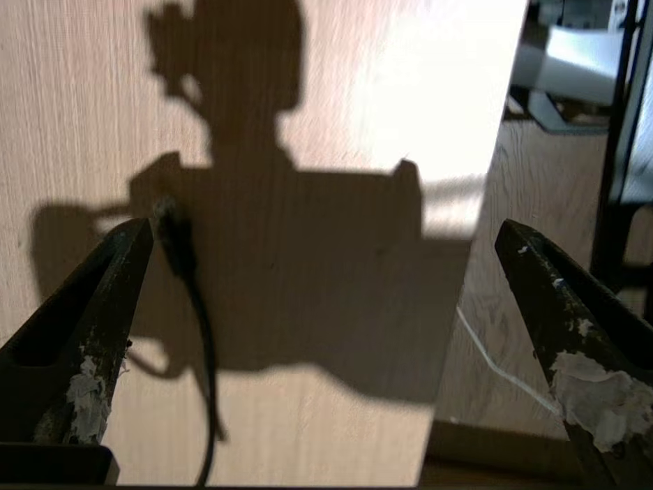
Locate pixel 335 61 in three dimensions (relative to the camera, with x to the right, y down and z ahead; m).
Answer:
(0.004, -0.079, 0.197)

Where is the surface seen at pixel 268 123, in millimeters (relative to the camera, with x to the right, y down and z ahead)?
(-27, -56, 207)

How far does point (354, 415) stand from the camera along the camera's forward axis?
261 millimetres

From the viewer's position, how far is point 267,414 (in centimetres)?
26.4

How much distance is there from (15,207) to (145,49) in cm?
11.4

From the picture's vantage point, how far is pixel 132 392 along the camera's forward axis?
26.5 cm

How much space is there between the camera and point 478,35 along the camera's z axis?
0.190m

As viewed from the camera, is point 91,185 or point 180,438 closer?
point 91,185

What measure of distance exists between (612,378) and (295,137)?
6.24 inches

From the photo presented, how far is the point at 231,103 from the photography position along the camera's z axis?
206mm

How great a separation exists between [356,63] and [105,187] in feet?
0.450

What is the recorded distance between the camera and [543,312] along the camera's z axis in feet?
0.343

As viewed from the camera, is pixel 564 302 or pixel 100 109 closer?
pixel 564 302

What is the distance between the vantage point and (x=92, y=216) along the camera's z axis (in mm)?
229

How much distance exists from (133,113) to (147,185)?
3.5cm

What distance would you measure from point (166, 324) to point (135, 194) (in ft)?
0.244

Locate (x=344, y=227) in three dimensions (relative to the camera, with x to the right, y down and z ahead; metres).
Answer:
(0.008, -0.008, 0.221)

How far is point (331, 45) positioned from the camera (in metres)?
0.195

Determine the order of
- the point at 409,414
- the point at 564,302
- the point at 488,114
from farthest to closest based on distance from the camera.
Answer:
1. the point at 409,414
2. the point at 488,114
3. the point at 564,302

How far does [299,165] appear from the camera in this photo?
0.697 feet

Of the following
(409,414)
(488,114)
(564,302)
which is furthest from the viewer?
(409,414)

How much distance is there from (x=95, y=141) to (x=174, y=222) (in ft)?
0.182
